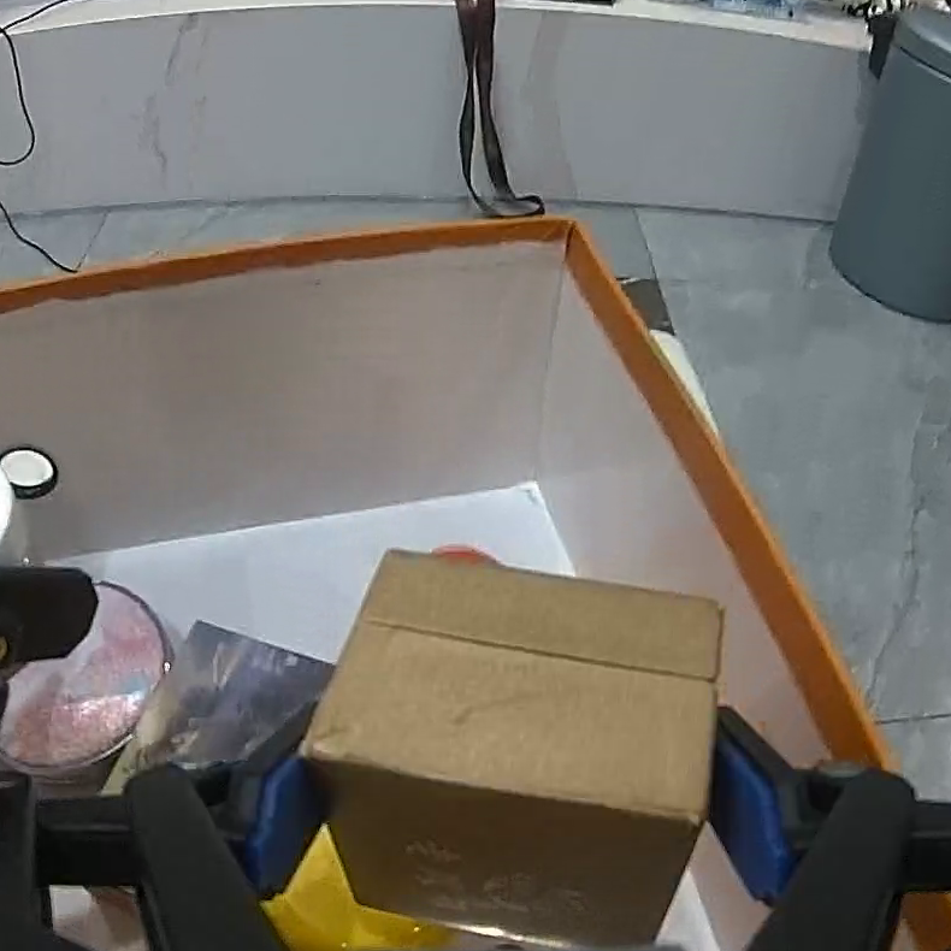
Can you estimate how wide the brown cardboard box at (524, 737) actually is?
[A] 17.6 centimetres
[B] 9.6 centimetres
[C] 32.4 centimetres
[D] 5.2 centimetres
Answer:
D
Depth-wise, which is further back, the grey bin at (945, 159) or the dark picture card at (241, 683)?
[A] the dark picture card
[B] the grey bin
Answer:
B
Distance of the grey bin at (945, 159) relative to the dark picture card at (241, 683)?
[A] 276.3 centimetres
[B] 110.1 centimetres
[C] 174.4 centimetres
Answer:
B
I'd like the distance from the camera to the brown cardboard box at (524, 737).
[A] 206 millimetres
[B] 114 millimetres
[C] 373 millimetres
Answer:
B
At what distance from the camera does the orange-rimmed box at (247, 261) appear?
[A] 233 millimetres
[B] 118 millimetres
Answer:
A
